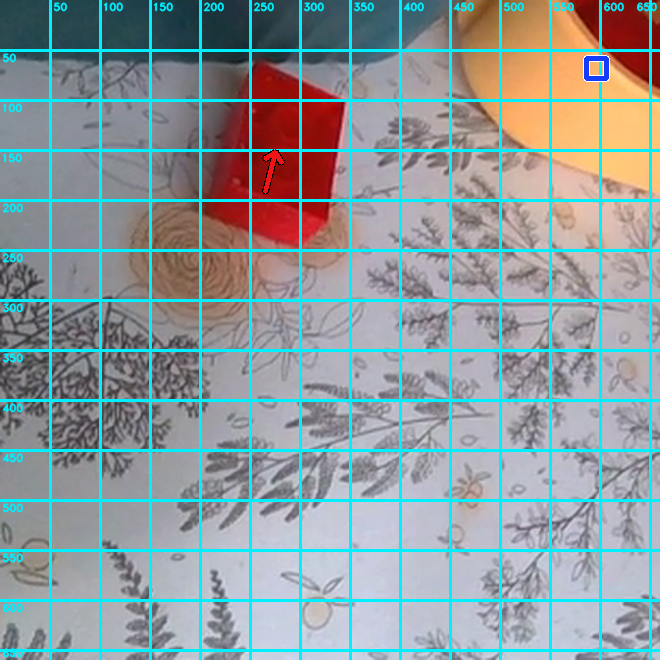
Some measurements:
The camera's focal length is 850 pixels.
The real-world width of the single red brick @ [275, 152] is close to 0.035 m.
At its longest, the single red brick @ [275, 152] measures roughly 0.052 m.
